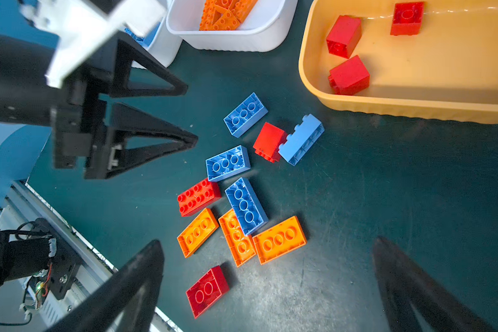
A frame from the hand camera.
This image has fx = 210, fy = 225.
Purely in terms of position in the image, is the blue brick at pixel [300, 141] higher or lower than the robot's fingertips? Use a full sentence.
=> In the image, the blue brick at pixel [300, 141] appears higher than the robot's fingertips.
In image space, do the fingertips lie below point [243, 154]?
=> Yes.
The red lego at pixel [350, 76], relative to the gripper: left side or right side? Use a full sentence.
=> In this image, the red lego at pixel [350, 76] sits on the gripper's right.
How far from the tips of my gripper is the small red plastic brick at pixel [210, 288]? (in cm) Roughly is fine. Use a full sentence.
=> The straight-line distance between the gripper tips and the small red plastic brick at pixel [210, 288] is 24 cm.
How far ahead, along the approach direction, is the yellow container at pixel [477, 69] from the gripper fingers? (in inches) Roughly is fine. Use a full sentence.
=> Along the tool axis, the yellow container at pixel [477, 69] sits beyond the tool tip by 8 in.
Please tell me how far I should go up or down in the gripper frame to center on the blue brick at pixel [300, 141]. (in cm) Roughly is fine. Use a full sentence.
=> The TCP, moving up or down in the tool frame to center on the blue brick at pixel [300, 141], needs to go 4 cm down.
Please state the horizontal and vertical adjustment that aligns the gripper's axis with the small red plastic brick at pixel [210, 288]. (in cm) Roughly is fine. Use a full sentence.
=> The alignment correction needed for the small red plastic brick at pixel [210, 288] in the gripper's frame is 7 cm left and 21 cm down.
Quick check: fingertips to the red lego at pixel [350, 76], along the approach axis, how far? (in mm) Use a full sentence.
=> Only counting the approach direction, the red lego at pixel [350, 76] is forward of the fingertip plane by 216 mm.
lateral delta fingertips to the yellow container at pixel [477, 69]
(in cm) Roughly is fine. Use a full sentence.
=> Laterally, the yellow container at pixel [477, 69] lies away from the gripper tips by 25 cm right.
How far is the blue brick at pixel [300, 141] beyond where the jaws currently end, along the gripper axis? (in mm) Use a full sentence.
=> Counting only the direction the gripper points, the blue brick at pixel [300, 141] is ahead of the jaw tips by 182 mm.
